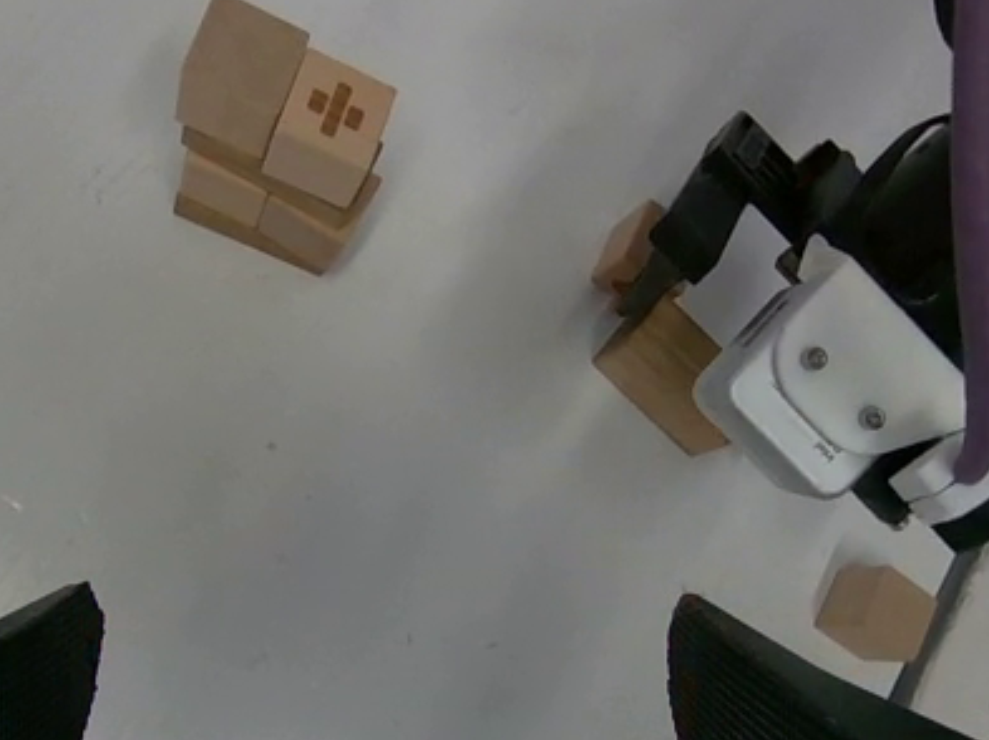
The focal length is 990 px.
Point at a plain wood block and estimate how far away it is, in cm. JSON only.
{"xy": [245, 59], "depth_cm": 28.3}
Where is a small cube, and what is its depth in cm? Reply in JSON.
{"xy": [877, 612], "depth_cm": 40.6}
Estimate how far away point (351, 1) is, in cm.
39.8
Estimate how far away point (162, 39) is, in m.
0.372
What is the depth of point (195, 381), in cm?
35.9
